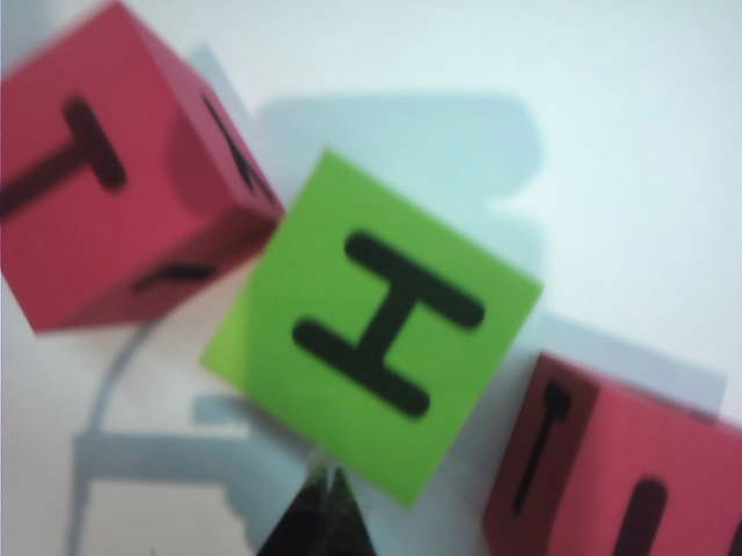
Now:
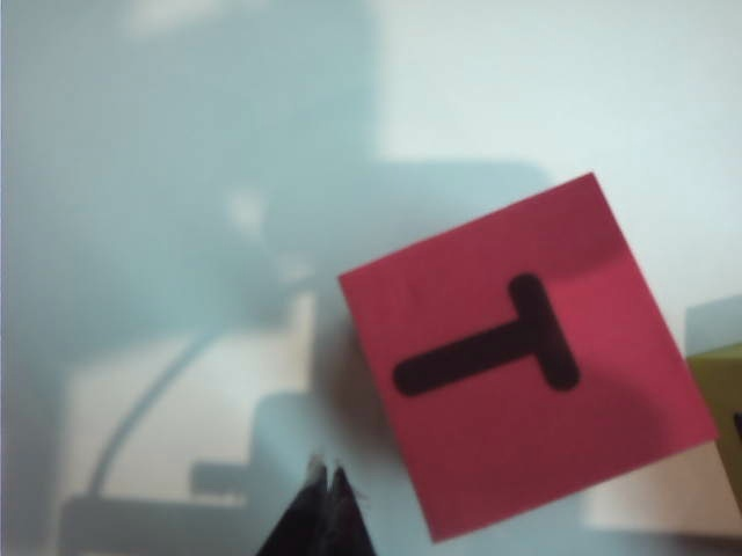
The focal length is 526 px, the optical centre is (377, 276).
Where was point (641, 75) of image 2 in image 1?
out of view
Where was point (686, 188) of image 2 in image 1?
[331, 35]
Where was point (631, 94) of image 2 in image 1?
out of view
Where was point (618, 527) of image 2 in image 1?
hidden
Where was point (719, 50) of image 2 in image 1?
out of view
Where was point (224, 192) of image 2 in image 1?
out of view
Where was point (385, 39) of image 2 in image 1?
out of view
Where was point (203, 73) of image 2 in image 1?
out of view
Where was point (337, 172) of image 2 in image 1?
hidden
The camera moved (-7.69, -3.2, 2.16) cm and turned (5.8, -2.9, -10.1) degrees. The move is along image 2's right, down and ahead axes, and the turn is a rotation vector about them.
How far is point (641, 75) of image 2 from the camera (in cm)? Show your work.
Match in image 1: out of view, so can't triangulate
Depth by eye ≈ 14.7 cm
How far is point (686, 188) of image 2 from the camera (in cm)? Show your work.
Match in image 1: (331, 35)
Lens distortion: small
Without the rotation = (331, 35) rotated by (-5.8, 2.9, 10.1) degrees = (396, 95)
Parallax in x = 396 - 686 = -290 px
Pixels from centre = 396 - 377 = 19 px
Depth = (focal length · move right - pixels from centre · move ahead) / parallax = (526 · (-7.69) - 19 · 2.16) / (-290) = (-4044.94 - 41.04) / (-290) = -4085.98 / (-290) = 14.1 cm
